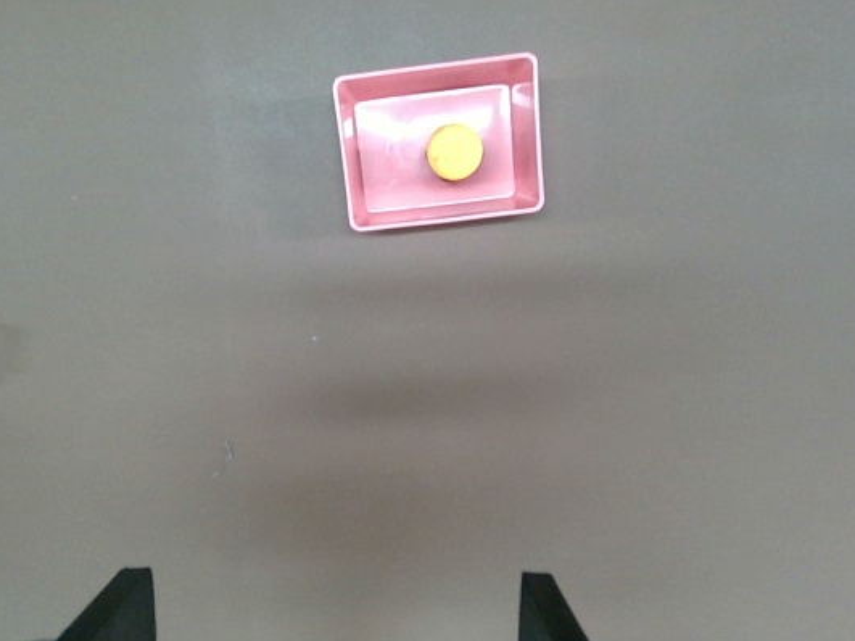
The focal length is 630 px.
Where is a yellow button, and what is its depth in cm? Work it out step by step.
Location: (456, 148)
Endpoints: (454, 124), (454, 181)
Size in pixels = 181 - 124 = 57 px
Physical size: about 3.9 cm
Depth = focal length * physical size / size in pixels = 630 * 3.9 / 57 = 43.1 cm
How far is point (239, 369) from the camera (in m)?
0.570
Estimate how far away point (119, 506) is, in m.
0.611
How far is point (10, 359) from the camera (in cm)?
57.3
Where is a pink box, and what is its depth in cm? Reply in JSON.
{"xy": [392, 110], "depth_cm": 50.6}
